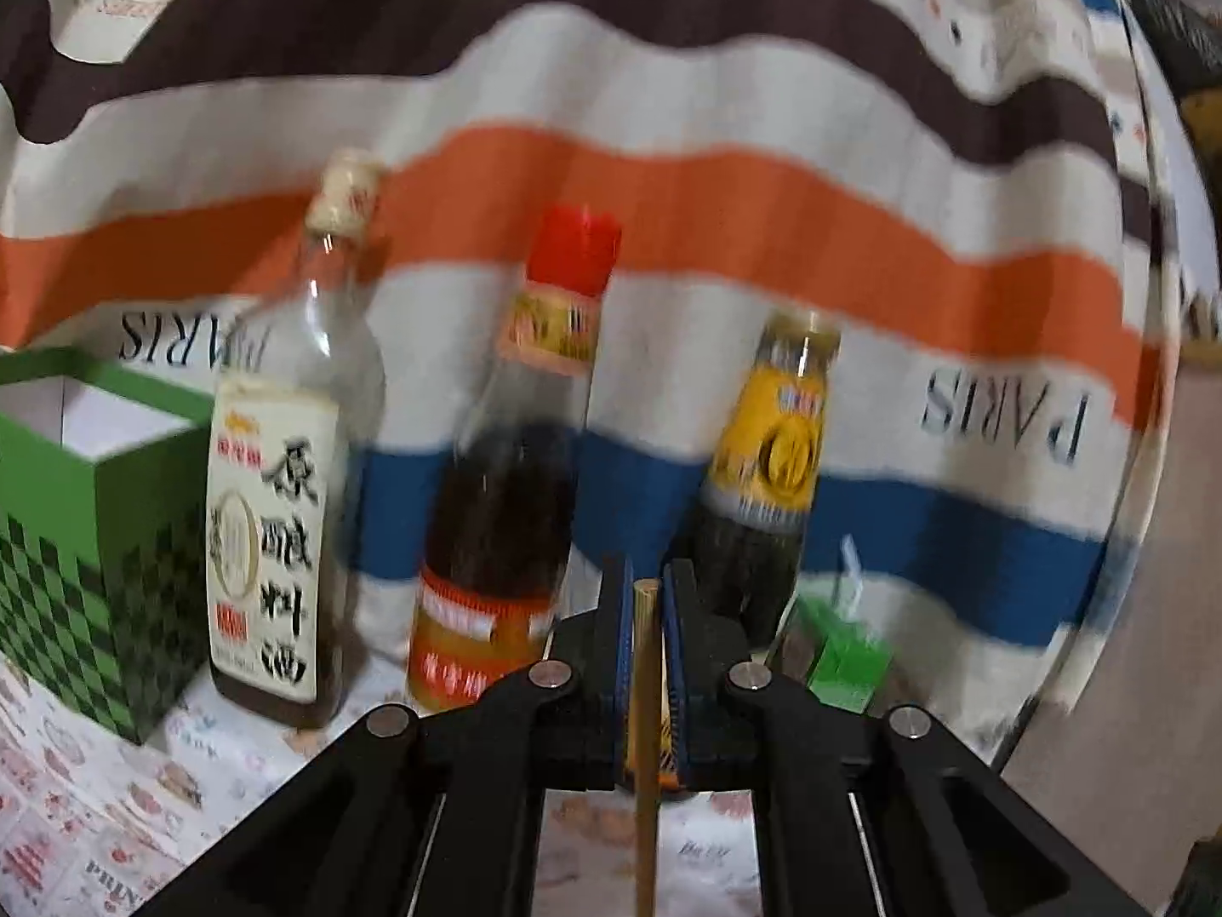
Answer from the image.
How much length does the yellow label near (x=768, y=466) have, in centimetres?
6.5 cm
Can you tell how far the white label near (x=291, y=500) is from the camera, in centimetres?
16.6 cm
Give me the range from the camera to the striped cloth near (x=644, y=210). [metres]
0.233 m
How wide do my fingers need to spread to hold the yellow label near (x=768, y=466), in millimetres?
43 mm
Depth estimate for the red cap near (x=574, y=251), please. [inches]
7.6 in
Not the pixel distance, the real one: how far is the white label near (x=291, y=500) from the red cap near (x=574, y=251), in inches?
5.8 in
